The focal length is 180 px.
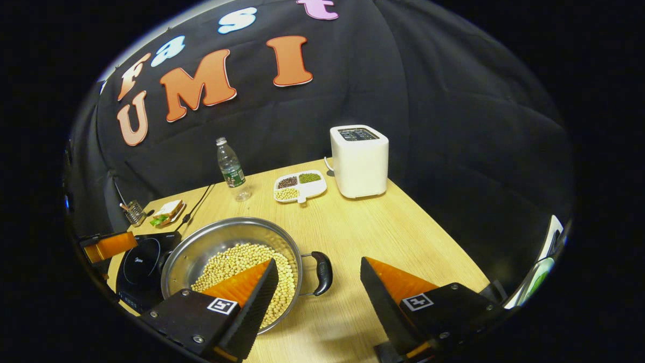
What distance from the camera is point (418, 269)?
22.0cm

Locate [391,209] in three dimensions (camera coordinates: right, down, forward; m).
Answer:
(0.160, 0.073, 0.377)

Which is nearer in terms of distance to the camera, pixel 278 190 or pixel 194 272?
pixel 194 272

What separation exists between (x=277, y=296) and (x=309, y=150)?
2.085ft

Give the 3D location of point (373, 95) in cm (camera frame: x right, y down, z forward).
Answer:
(22.9, -43.3, 66.0)

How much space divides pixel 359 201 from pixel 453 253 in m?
0.27

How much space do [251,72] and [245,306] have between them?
0.77 m

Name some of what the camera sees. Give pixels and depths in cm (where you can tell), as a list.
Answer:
- pot (228,242): 30.2 cm
- wooden table (379,231): 32.3 cm
- black induction cooktop (142,269)

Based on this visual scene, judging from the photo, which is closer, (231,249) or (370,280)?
(370,280)

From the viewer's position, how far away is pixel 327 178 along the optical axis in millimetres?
558

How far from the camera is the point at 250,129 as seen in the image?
0.63m

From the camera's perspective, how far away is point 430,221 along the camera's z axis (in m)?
0.31

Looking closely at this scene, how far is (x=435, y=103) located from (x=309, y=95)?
54.2cm

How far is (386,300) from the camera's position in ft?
0.24

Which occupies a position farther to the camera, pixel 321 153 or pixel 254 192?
pixel 321 153

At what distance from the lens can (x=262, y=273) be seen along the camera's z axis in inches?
4.36

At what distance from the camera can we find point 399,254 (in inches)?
10.25

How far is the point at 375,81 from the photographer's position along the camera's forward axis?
0.63m
